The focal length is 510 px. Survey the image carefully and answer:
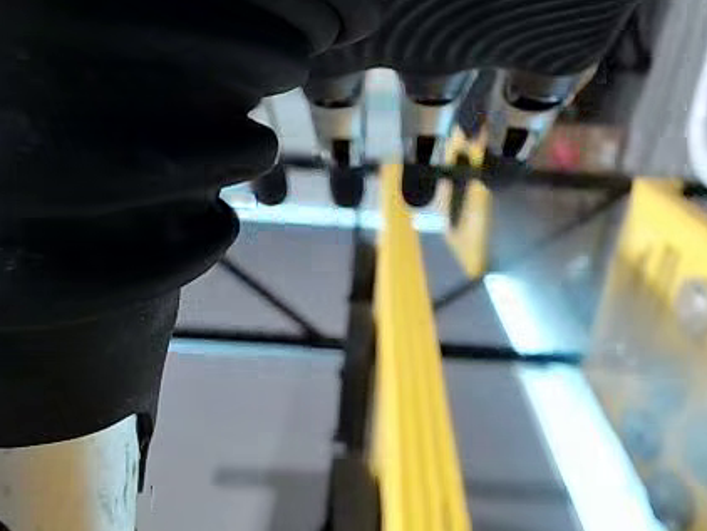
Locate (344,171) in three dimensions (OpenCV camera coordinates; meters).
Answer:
(-0.002, -0.027, 0.147)

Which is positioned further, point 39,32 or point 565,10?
point 565,10

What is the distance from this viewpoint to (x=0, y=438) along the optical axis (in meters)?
0.07

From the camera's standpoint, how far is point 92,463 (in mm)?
75

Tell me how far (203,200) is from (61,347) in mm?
25

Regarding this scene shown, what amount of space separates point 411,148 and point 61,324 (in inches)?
4.34

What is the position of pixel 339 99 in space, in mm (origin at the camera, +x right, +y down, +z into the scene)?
(-3, -38, 116)

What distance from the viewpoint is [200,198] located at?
6.6 cm

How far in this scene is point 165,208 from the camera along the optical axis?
63 mm

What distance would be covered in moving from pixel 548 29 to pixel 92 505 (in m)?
0.10

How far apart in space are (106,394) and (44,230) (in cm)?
2.6

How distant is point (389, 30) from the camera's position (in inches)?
3.11

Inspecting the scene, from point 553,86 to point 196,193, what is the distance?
78 millimetres

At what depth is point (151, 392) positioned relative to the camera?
80 millimetres

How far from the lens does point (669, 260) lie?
753mm

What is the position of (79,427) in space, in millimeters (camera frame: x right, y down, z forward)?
(-38, 23, 70)

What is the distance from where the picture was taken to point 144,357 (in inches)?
2.84

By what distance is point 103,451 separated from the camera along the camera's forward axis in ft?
0.25

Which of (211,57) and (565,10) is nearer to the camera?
(211,57)
